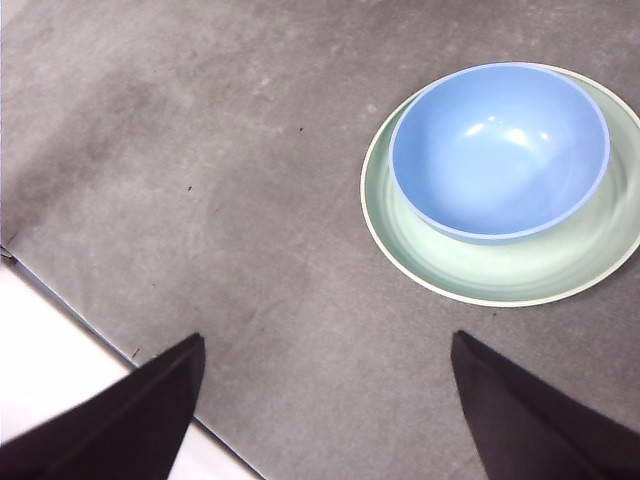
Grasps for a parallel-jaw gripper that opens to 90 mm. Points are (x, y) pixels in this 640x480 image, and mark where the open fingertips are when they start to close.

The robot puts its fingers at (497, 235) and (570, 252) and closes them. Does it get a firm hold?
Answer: No

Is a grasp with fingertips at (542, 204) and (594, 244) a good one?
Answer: Yes

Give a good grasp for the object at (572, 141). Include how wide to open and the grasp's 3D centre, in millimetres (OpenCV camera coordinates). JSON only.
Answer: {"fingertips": [[382, 213], [453, 181]], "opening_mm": 57, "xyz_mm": [66, -30, 334]}

